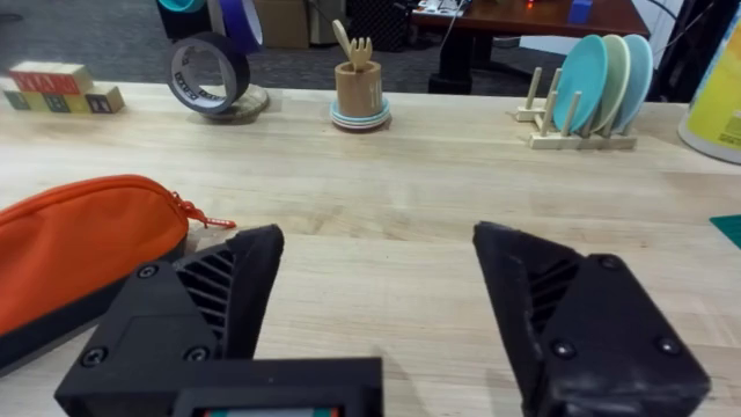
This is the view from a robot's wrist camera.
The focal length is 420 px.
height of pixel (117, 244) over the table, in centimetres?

4.9 cm

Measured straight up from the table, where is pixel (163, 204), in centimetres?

5.6 cm

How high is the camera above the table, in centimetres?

28.7 cm

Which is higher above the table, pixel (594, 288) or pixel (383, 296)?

pixel (594, 288)

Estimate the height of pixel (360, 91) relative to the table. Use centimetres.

5.5 cm

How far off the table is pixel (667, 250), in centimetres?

0.0 cm

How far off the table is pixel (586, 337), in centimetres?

20.9 cm

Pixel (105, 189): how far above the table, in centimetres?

8.3 cm

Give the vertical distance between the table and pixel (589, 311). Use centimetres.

20.8 cm

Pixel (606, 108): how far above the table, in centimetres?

5.8 cm

